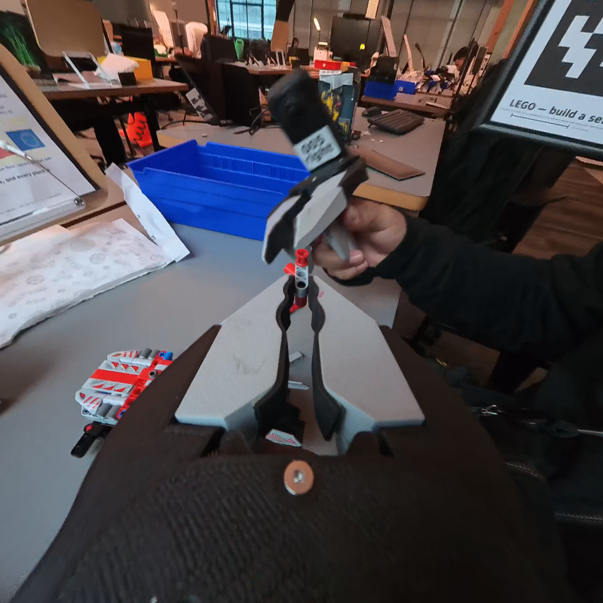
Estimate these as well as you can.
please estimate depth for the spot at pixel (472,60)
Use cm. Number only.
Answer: 307.9
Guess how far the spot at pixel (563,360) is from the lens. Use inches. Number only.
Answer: 10.8
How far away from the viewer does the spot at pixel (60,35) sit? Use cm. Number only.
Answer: 127.8
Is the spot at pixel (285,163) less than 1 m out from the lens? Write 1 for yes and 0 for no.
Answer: 1
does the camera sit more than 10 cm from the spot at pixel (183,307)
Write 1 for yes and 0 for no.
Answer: 1
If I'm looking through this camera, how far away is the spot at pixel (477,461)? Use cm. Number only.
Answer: 5.6
